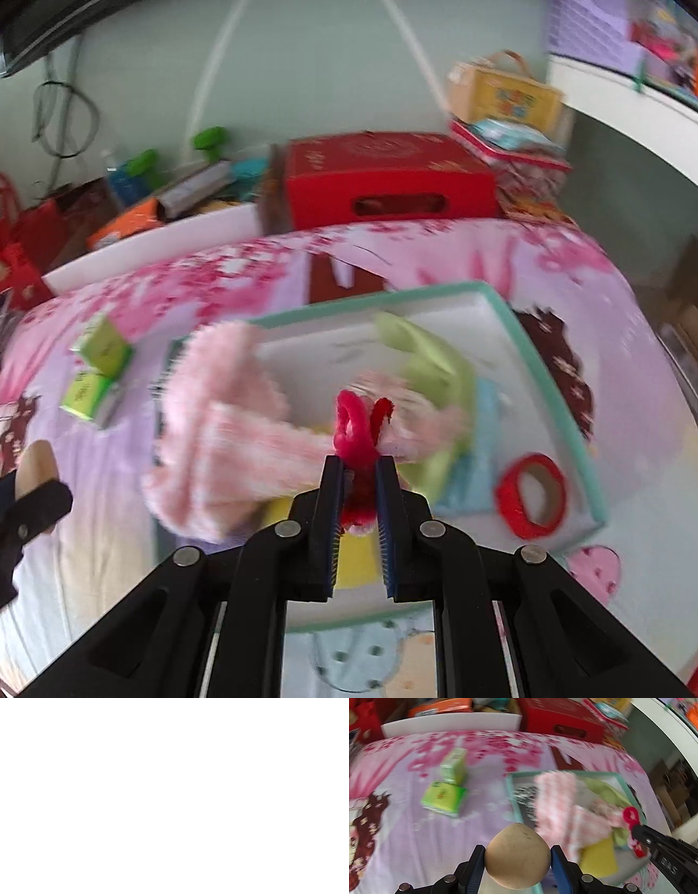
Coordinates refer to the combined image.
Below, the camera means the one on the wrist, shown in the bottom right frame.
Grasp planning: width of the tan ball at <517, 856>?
48mm
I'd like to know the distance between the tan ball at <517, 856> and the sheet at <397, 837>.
204mm
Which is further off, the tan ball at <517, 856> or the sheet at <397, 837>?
The sheet
